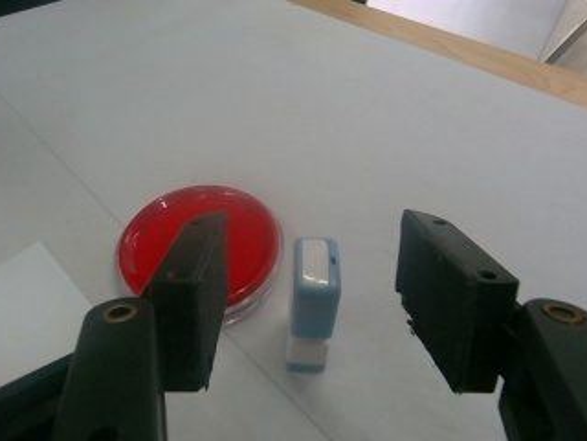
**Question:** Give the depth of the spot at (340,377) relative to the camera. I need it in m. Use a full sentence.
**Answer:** The camera depth at the spot at (340,377) is 0.16 meters.

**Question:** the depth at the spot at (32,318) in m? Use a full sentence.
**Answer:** The depth of the spot at (32,318) is 0.18 meters.

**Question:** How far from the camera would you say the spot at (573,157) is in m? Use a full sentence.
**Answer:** From the viewpoint of this photo, the spot at (573,157) is 0.26 meters away.

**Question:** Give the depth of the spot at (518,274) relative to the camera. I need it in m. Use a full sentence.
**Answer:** Seen from the camera, the spot at (518,274) lies at a depth of 0.20 meters.

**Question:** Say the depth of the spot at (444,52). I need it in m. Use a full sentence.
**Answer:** The distance between the lens and the spot at (444,52) is 0.39 meters.

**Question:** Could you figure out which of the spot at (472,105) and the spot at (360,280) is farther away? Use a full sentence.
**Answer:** Comparing the spot at (472,105) with the spot at (360,280), the object at greater depth is the spot at (472,105).

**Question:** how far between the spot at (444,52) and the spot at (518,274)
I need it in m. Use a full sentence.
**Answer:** Going straight from the spot at (444,52) to the spot at (518,274) covers 0.28 meters.

